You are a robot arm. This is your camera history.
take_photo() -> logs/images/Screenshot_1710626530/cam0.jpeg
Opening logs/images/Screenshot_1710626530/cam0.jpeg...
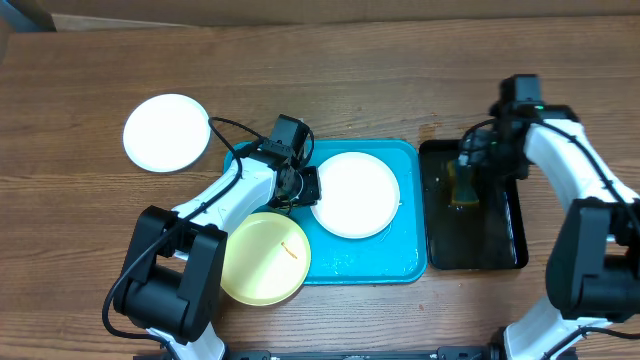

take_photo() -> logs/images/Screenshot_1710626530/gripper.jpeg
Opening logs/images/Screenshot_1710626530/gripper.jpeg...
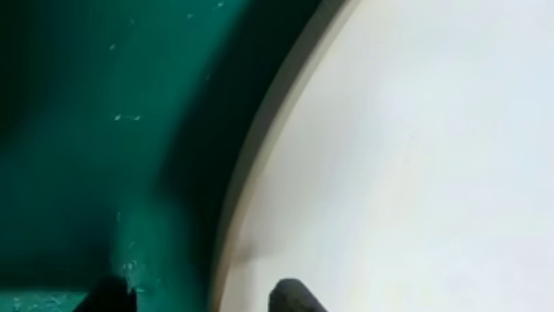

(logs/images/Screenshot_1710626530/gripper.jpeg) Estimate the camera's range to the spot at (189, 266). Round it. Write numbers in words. eleven centimetres
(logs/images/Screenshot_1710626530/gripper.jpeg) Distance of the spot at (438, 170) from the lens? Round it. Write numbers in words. eleven centimetres
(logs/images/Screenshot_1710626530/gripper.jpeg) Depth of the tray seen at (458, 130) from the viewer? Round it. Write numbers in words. eleven centimetres
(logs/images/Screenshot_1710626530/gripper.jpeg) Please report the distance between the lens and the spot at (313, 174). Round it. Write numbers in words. ten centimetres
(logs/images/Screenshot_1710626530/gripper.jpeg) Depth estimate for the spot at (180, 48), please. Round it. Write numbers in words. nine centimetres
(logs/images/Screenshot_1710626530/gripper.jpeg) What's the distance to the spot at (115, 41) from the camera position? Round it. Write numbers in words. eight centimetres
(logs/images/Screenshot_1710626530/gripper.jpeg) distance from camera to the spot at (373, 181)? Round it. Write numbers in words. eleven centimetres
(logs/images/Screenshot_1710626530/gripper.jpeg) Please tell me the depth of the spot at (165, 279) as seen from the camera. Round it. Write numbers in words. eleven centimetres
